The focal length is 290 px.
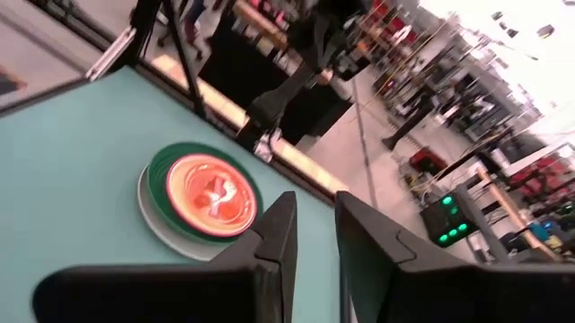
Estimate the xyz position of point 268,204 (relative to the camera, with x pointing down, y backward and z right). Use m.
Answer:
(0.104, -0.725, -0.041)

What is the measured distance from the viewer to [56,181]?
1.491 ft

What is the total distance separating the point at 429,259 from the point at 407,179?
4535mm

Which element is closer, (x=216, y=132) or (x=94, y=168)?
(x=94, y=168)

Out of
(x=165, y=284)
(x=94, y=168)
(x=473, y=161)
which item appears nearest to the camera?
(x=165, y=284)

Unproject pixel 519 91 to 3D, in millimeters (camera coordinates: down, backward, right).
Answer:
(-1079, -4391, 3561)

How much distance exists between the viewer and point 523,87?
4.367 m

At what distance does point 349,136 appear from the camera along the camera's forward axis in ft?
13.556

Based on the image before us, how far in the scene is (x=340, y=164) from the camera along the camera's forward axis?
3273mm

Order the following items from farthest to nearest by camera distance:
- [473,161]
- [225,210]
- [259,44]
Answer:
[473,161] → [259,44] → [225,210]

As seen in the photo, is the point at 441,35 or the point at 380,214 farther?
the point at 441,35

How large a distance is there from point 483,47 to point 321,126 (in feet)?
11.080

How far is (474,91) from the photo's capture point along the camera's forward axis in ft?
15.505

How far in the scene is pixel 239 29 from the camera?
6.362 feet

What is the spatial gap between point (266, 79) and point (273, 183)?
1.378 meters

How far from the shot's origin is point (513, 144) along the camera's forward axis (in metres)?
3.583

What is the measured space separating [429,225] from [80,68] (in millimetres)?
3745

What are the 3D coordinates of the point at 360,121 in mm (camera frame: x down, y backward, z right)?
(-677, -4881, 1265)

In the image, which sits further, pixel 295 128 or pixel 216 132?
pixel 295 128

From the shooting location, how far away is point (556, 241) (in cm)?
291.9

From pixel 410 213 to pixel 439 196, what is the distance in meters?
0.841

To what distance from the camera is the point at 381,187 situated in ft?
11.621

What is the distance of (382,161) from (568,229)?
2.085 m
